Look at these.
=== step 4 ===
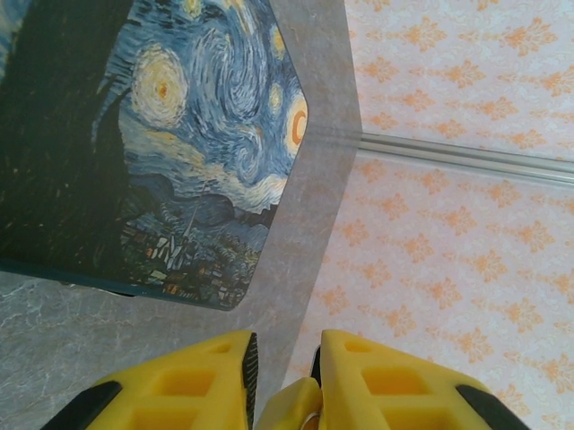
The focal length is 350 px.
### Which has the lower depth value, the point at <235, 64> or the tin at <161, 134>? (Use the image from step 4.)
The tin at <161, 134>

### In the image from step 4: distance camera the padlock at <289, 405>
10 cm

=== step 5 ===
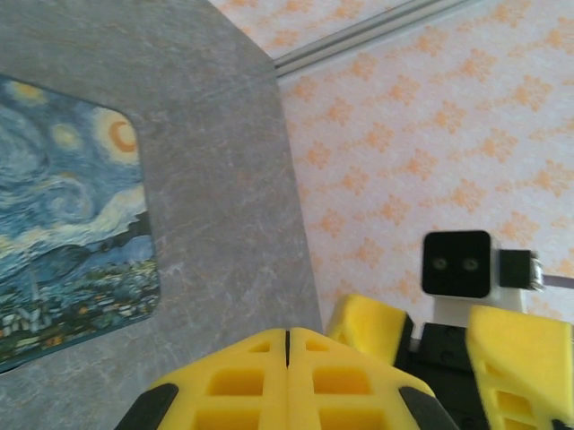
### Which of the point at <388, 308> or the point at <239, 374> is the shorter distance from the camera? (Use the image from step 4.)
The point at <239, 374>

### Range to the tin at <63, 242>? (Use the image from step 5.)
17 cm

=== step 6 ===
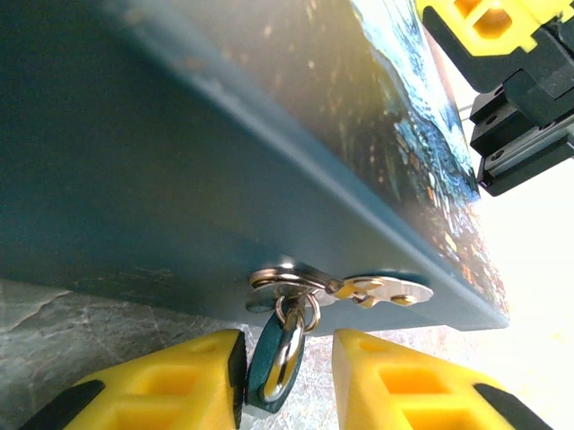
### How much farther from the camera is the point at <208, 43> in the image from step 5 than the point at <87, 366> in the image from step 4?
28 cm

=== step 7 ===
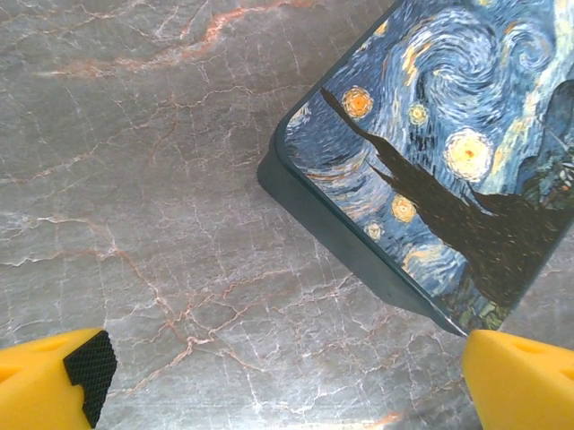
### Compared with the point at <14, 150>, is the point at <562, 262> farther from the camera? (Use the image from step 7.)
Yes

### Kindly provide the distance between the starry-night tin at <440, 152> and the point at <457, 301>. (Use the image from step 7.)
6 cm

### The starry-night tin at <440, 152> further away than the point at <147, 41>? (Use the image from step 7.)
No

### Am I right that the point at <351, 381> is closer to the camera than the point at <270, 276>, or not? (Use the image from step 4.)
Yes

